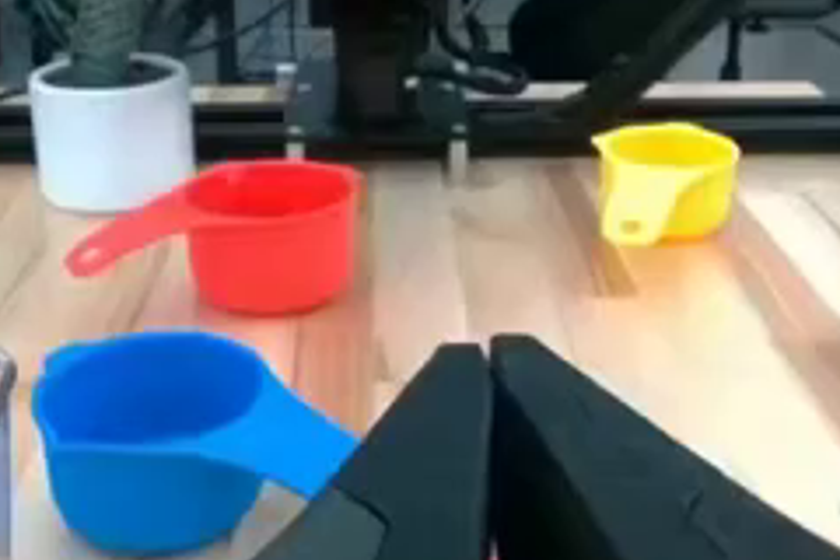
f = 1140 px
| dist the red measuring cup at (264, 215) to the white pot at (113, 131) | 13 centimeters |
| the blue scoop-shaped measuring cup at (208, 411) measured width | 9 centimeters |
